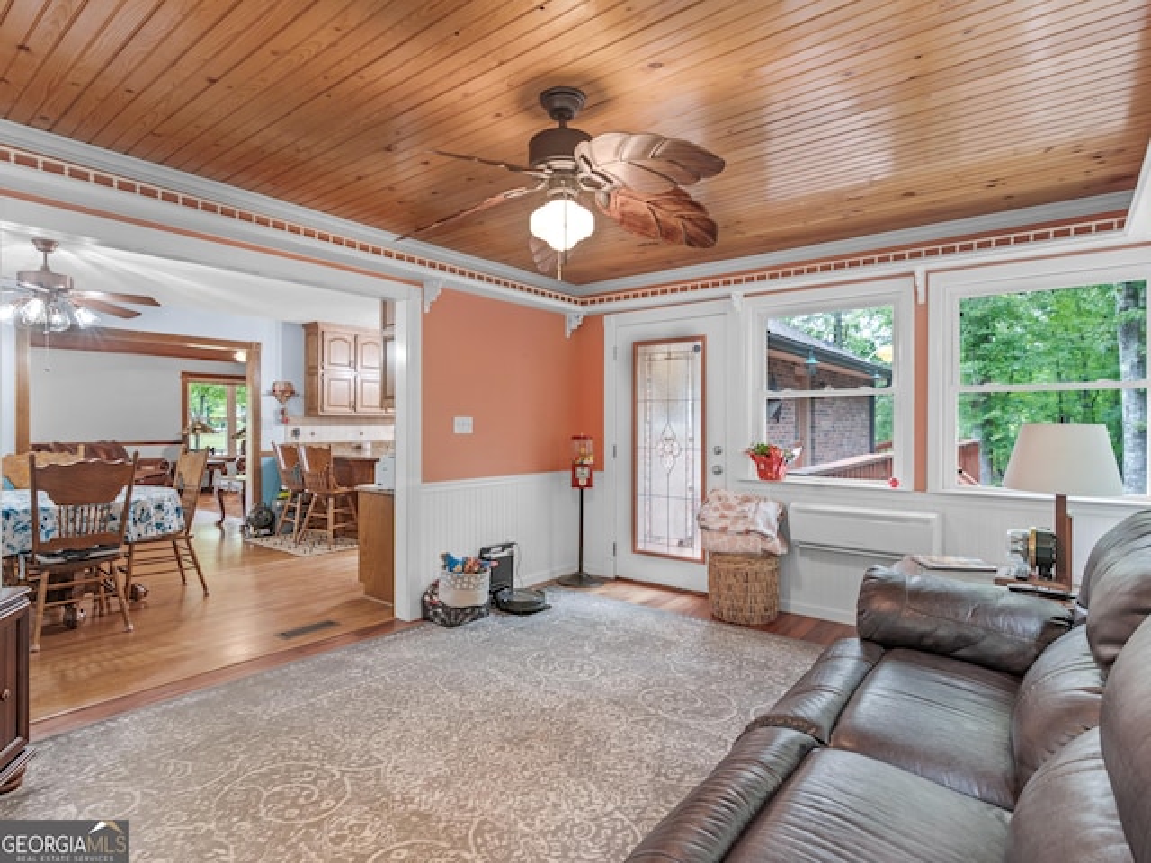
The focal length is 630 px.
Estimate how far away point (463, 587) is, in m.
3.998
